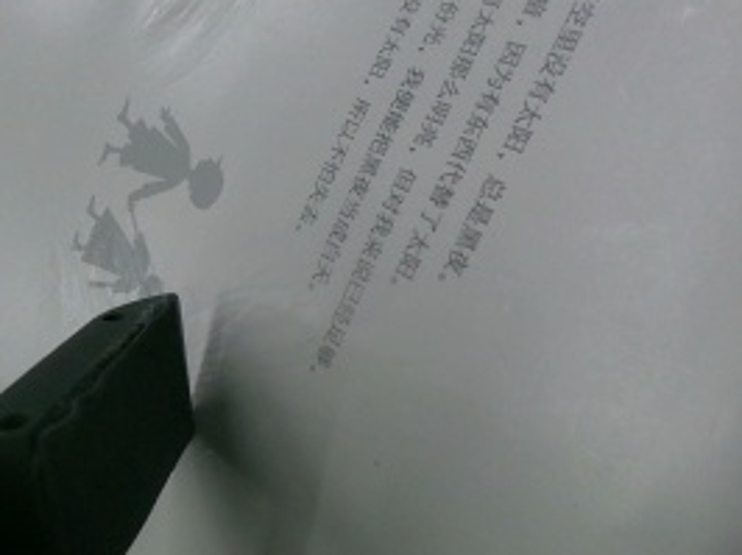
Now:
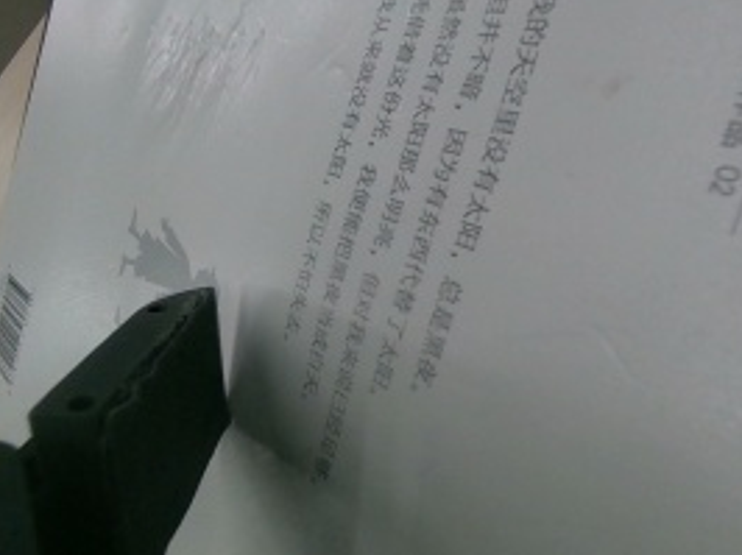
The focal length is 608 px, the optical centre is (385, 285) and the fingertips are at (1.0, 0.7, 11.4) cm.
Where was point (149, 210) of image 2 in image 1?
[147, 100]
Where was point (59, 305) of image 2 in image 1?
[16, 200]
